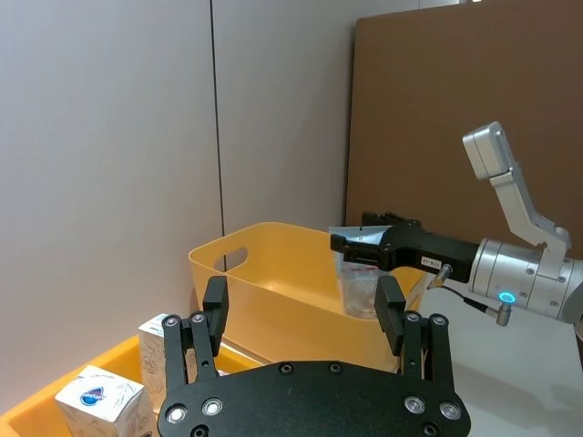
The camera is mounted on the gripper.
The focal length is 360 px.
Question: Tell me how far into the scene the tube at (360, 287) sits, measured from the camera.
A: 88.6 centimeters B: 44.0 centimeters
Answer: B

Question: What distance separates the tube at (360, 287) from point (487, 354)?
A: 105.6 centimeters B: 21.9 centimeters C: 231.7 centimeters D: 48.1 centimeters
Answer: B

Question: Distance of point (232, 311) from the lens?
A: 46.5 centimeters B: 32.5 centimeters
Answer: A

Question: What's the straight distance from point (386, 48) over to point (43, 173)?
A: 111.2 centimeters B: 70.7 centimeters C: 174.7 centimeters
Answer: B

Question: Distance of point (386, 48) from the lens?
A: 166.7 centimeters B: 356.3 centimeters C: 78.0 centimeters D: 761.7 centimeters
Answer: C

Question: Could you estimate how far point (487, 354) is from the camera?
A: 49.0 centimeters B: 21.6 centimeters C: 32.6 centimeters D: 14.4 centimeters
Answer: A

